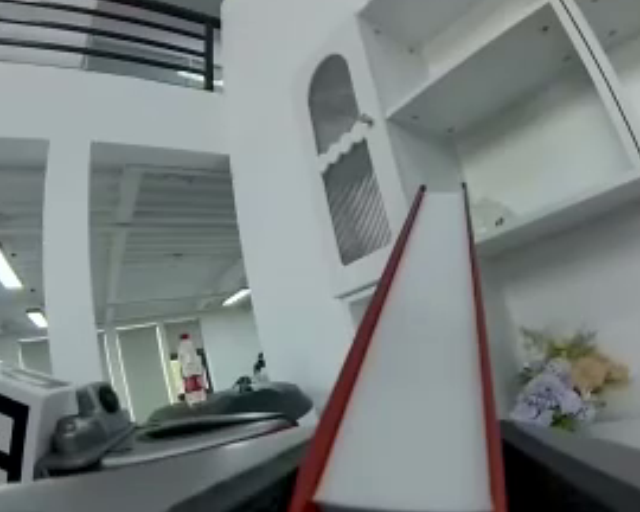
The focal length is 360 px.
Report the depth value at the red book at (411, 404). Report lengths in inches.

About 3.4 in from the camera.

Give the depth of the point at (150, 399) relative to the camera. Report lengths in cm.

It's roughly 565.4 cm from the lens.

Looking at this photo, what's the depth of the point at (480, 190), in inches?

Estimated at 30.2 in.

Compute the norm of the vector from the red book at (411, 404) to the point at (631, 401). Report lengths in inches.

approx 29.4 in

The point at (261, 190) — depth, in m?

The depth is 1.729 m.

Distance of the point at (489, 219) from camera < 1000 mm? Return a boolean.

True

